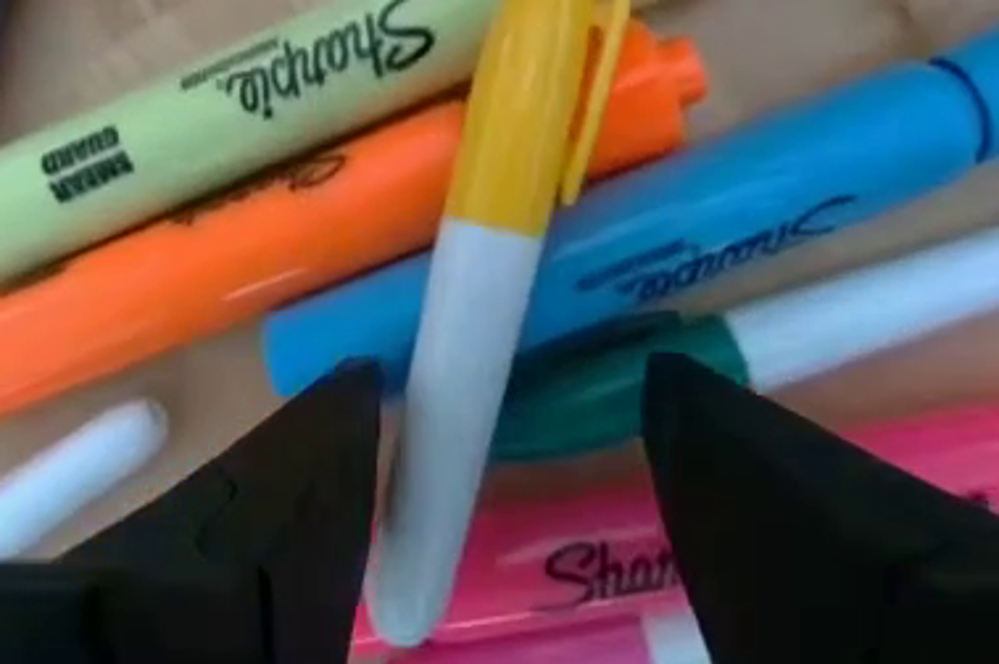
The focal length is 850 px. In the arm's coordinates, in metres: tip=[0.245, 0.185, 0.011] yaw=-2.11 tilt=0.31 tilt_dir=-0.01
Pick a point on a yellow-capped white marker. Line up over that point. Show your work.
Yellow-capped white marker: at (486, 251)
Going straight down, the gripper lands at: (504, 384)
Offset right in the picture ~ -0.001 m
Offset up in the picture ~ 0.019 m
Picture right, in the arm's axes = (cos(yaw), sin(yaw)) = (cos(-2.11), sin(-2.11)) = (-0.513, -0.858)
Picture up, in the arm's axes = (-sin(yaw), cos(yaw)) = (0.858, -0.513)
Move = offset right * picture right + offset up * picture up = -0.001 * (-0.513, -0.858) + 0.019 * (0.858, -0.513) = (0.017, -0.009) m
New position = tip + move = (0.245, 0.185) + (0.017, -0.009) = (0.262, 0.176) m
Length of the move = sqrt(0.017**2 + (-0.009)**2) = 0.019 m
Lined up before the move (within 0.02 m)? 0.019 < 0.02, so yes
